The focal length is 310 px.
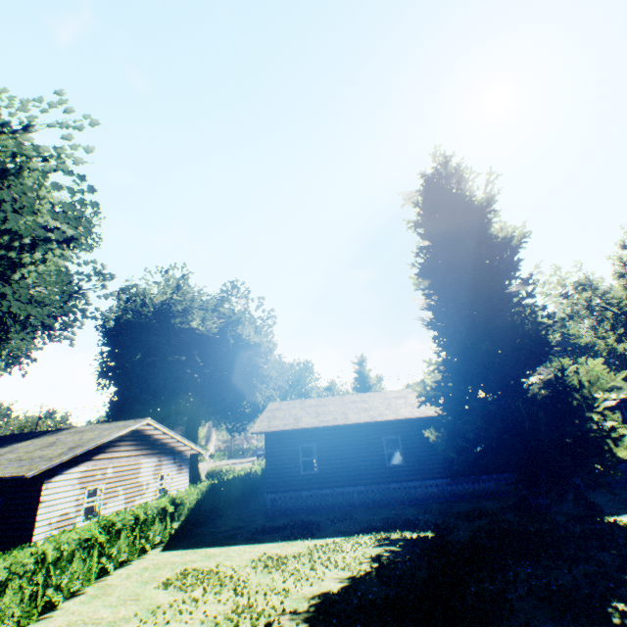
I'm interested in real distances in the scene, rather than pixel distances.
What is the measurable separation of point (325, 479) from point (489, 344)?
11.9 m

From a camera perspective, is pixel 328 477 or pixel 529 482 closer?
pixel 529 482

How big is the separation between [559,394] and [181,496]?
59.4 ft

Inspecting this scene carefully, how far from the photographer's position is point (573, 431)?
39.1 ft

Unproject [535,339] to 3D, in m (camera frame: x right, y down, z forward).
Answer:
(9.98, 1.17, 14.10)

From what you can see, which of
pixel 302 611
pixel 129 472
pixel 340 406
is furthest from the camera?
pixel 340 406

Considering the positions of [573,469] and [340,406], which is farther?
[340,406]

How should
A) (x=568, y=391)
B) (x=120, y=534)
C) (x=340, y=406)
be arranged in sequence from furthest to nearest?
1. (x=340, y=406)
2. (x=568, y=391)
3. (x=120, y=534)

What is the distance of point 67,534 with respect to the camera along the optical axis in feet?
33.7

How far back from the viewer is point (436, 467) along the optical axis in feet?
58.9

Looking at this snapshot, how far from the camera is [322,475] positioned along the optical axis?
18.2 meters

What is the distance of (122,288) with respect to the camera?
127ft

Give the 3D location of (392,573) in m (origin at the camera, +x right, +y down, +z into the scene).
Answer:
(2.35, 7.75, 9.34)

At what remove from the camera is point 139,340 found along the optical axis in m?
28.3

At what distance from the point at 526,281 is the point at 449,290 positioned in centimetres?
363

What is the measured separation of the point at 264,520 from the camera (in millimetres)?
16859

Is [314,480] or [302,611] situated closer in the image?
[302,611]

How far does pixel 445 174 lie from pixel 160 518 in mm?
24635

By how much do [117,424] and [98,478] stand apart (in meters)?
3.33

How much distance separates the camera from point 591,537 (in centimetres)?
1049

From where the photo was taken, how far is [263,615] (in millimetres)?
7738

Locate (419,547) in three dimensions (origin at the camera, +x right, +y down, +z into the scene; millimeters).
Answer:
(3756, 8257, 11078)

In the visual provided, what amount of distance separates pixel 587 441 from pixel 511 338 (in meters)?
5.16
